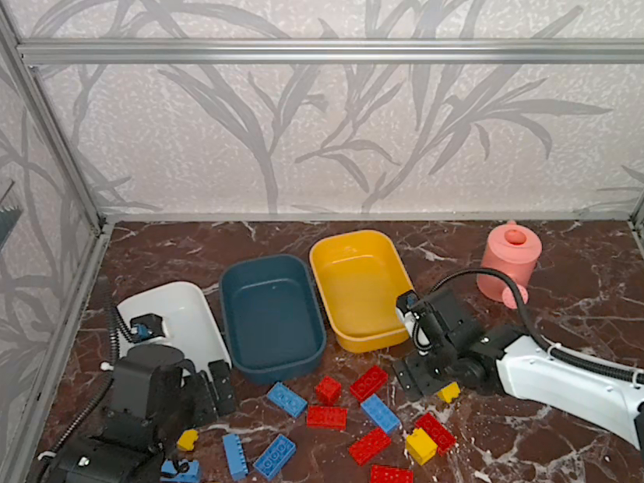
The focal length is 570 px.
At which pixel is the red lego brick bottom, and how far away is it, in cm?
(390, 479), 86.1 cm
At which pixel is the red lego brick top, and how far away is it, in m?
(367, 382), 0.967 m
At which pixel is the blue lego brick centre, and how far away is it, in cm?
(388, 421), 91.6 cm
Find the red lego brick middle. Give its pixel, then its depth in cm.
(368, 445), 89.1 cm
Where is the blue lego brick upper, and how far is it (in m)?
(282, 396), 0.962 m
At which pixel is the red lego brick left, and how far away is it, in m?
(330, 417), 0.925 m
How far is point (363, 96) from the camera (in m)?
1.056
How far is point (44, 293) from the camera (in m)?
1.089
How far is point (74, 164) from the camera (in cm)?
113.2
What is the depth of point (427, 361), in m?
0.816
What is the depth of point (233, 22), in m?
0.945
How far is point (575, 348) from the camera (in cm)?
103.1
